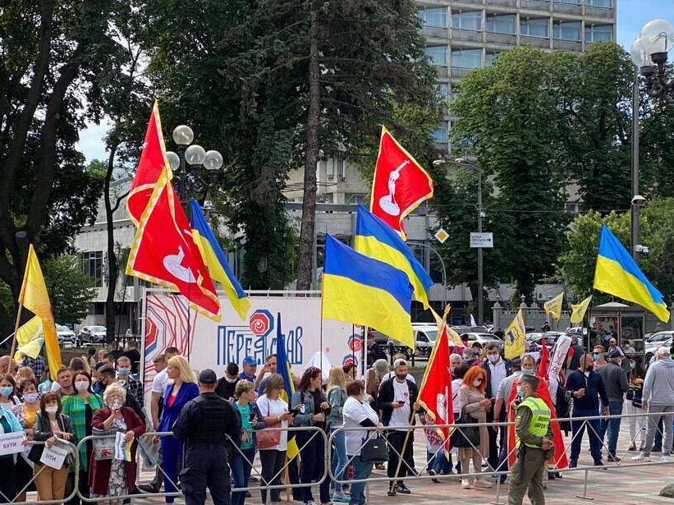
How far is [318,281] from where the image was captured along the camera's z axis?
71430mm

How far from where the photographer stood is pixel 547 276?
71048mm

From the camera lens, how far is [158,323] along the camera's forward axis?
65.1 feet

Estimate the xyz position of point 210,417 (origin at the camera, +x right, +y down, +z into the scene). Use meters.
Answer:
(-1.21, 1.58, 11.90)

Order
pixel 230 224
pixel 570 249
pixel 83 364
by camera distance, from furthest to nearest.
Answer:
pixel 570 249 → pixel 230 224 → pixel 83 364

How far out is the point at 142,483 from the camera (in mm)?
16529

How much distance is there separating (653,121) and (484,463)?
5731cm

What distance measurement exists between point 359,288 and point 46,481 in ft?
15.6

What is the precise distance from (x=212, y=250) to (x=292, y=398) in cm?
302

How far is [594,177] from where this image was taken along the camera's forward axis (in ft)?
233

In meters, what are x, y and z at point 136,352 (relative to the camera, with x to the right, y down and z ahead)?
(-4.54, 2.28, 28.26)

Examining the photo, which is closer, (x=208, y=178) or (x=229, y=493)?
(x=229, y=493)

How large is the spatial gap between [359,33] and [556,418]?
20.3 m

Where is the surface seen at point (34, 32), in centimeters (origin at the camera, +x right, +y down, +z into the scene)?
(-967, -704, 4039)

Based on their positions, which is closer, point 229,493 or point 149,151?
point 229,493

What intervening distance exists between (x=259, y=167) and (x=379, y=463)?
65.8ft

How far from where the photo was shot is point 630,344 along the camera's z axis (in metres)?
42.1

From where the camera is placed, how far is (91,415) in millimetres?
13866

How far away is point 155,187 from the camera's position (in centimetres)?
1627

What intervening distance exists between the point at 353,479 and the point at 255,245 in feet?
89.4

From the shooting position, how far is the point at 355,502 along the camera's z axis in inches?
598

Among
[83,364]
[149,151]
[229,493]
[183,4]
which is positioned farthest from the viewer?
[183,4]

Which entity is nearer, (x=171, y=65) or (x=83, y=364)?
(x=83, y=364)
